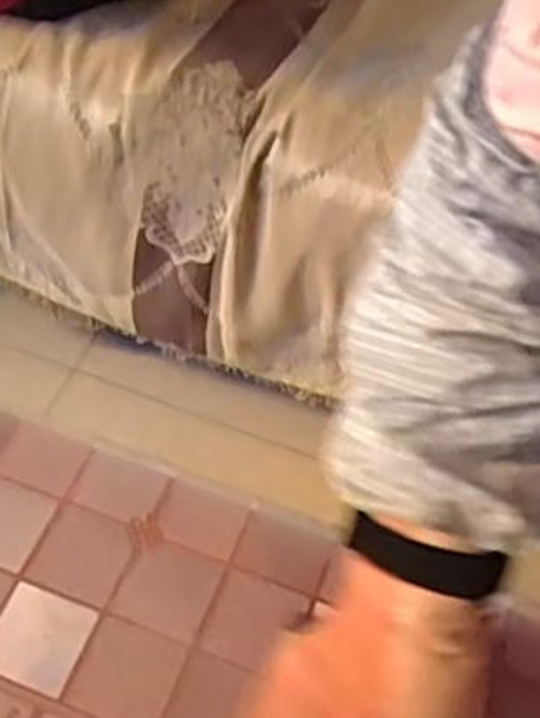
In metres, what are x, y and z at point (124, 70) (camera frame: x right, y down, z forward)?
(-0.147, -0.289, 0.976)

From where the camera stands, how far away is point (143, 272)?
106.5 cm

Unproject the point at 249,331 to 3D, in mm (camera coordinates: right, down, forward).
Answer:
(-24, -30, 1092)

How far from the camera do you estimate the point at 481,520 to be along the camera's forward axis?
40.7 cm

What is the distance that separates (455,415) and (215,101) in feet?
2.041

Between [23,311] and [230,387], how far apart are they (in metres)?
0.299

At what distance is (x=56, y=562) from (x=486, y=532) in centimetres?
23.9

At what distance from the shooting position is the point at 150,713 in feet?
1.569

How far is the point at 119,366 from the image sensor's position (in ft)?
3.974

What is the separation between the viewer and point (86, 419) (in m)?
1.180

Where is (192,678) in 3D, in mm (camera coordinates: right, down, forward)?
(-40, 163, 493)

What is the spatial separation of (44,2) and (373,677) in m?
0.774

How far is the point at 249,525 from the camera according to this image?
564 millimetres

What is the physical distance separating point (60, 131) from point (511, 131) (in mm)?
712

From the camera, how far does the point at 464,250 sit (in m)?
0.392

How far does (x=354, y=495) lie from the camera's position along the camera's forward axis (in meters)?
0.429

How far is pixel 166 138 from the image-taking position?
3.170ft

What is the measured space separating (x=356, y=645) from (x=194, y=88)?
0.657 m
